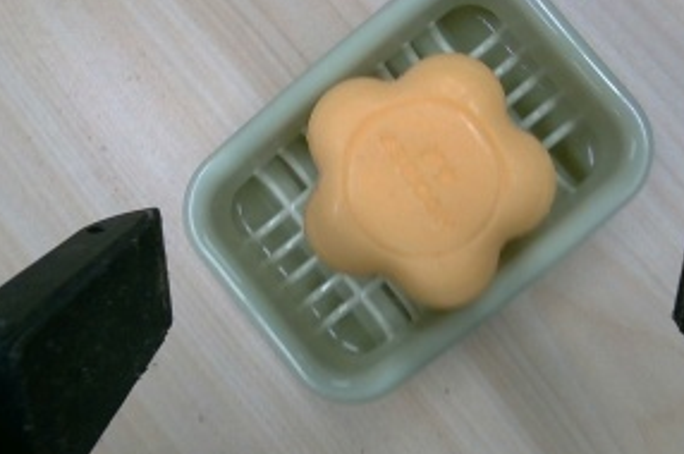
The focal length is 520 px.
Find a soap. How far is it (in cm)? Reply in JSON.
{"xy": [426, 189], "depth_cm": 12.2}
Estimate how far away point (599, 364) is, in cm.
17.3
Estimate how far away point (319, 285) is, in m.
0.16
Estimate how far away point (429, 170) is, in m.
0.12
